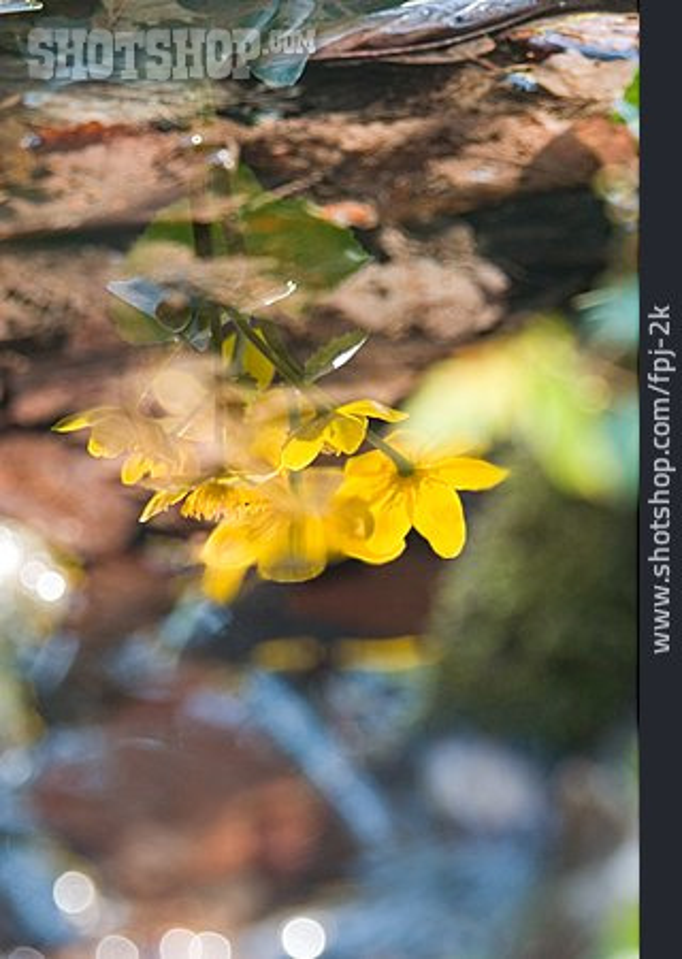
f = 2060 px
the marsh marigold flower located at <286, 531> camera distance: 49 cm.
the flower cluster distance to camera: 49 cm.
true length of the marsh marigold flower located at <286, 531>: 4 cm.
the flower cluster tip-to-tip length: 10 cm.
